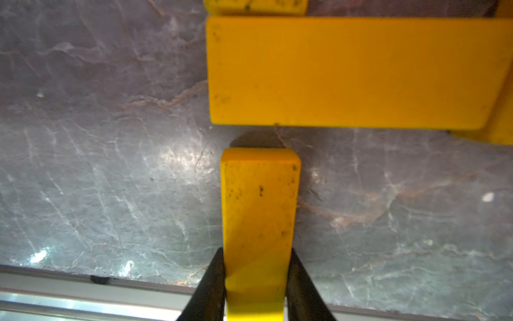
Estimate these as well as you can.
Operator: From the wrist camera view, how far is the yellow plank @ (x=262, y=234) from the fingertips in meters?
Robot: 0.034
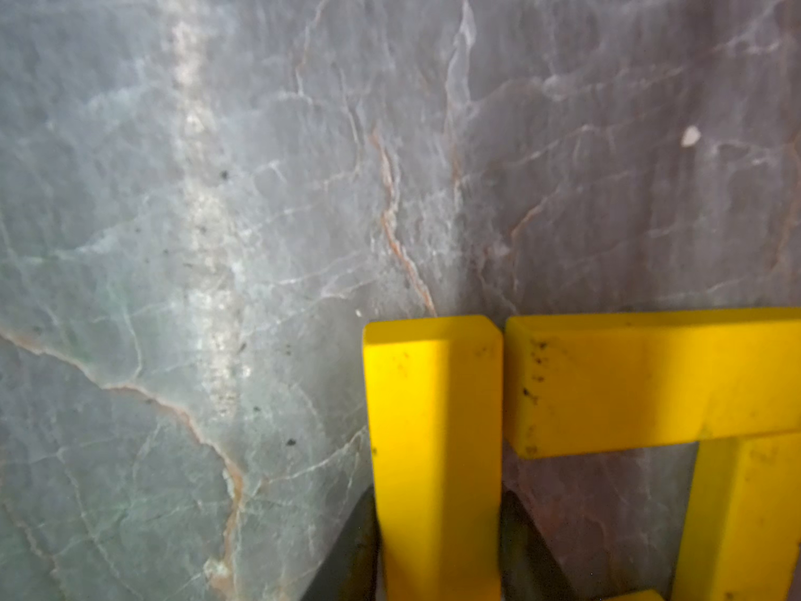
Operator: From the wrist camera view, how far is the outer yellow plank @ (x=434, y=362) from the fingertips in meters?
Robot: 0.048
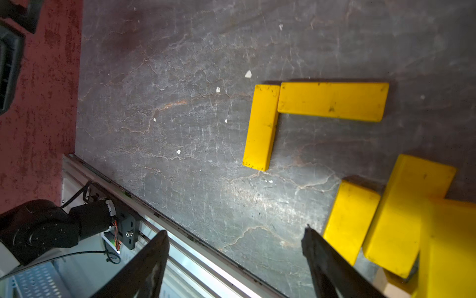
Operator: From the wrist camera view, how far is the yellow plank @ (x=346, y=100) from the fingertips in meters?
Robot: 0.147
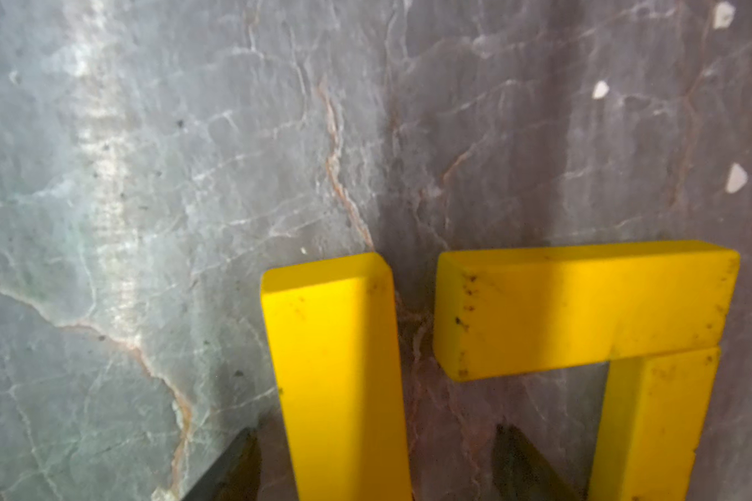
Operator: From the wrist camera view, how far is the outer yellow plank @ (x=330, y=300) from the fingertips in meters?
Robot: 0.042
